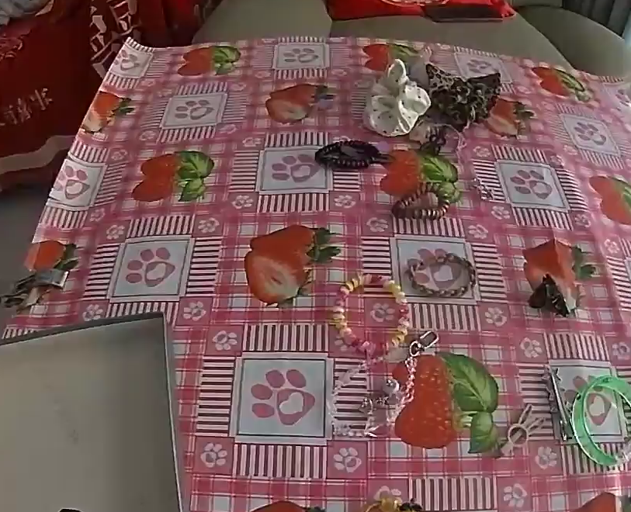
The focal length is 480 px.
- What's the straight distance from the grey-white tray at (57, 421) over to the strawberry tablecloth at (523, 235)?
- Around 17.8 inches.
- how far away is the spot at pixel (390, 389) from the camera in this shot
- Around 13.6 inches.
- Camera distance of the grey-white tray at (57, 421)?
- Around 12.8 inches.
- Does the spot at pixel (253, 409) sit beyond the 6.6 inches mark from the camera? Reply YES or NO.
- YES.
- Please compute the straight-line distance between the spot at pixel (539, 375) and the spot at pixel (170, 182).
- Around 15.6 inches.
